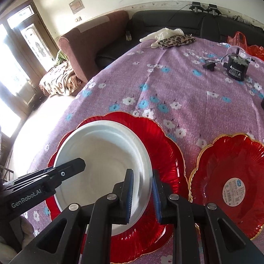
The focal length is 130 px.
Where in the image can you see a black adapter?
[236,68]

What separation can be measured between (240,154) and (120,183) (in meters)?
0.181

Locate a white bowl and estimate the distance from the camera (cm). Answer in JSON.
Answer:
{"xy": [103, 160], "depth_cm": 15.9}

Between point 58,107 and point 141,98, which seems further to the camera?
point 58,107

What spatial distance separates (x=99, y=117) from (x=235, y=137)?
21.0cm

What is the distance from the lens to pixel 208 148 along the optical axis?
0.142 meters

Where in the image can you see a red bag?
(243,43)

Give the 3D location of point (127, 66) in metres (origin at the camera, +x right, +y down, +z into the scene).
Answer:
(-0.017, -0.193, 0.331)

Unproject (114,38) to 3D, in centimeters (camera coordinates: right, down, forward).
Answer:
(-22.6, -112.1, 118.3)

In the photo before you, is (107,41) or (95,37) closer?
(95,37)

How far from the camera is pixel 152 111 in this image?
0.222 meters

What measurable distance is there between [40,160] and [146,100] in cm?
27.7

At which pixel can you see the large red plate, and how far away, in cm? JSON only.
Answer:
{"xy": [162, 142], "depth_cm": 14.4}

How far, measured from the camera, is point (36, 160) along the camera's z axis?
23.8 cm

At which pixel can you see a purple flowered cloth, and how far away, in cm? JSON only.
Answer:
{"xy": [182, 91], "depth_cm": 23.3}

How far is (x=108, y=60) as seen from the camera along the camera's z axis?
1.096 m

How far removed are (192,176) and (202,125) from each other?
0.320ft

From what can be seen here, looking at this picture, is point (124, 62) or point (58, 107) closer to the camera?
point (124, 62)

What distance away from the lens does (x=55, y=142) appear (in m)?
0.245

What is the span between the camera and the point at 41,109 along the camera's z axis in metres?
1.977

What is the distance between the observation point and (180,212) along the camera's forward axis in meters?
0.058

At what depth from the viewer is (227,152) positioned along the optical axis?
0.142 metres
